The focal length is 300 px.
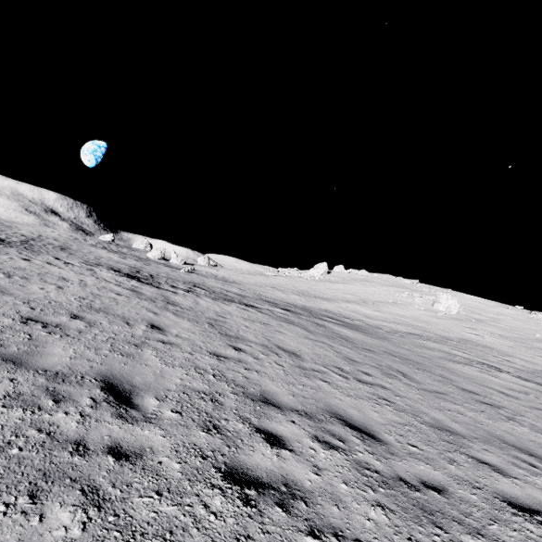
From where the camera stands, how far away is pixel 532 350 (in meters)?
25.4

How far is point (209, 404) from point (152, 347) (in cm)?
250

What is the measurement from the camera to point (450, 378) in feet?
37.7

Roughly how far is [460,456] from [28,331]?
834 centimetres

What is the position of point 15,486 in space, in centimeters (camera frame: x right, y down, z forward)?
(-215, 182, 241)

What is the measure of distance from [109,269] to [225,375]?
52.4 ft

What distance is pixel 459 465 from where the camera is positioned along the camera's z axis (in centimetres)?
498

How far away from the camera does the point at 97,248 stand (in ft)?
130

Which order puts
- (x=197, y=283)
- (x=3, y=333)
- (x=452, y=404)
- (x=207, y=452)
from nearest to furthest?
1. (x=207, y=452)
2. (x=3, y=333)
3. (x=452, y=404)
4. (x=197, y=283)

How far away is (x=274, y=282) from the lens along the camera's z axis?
4573 cm

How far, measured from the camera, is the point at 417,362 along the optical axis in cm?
1297

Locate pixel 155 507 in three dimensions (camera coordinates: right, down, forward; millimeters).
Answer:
(-1040, 2123, 2603)

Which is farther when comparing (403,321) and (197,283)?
(403,321)

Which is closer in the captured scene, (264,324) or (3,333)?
(3,333)

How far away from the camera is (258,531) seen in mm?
2659

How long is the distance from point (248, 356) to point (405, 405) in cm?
403

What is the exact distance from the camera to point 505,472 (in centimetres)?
517

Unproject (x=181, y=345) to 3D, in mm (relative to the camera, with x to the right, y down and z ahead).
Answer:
(-2235, 1858, 7260)

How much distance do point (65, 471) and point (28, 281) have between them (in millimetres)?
9302

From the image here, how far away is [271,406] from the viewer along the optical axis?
527 cm

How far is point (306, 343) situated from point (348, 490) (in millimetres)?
7709

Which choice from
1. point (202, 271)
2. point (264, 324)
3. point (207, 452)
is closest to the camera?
point (207, 452)

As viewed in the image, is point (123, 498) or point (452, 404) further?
point (452, 404)
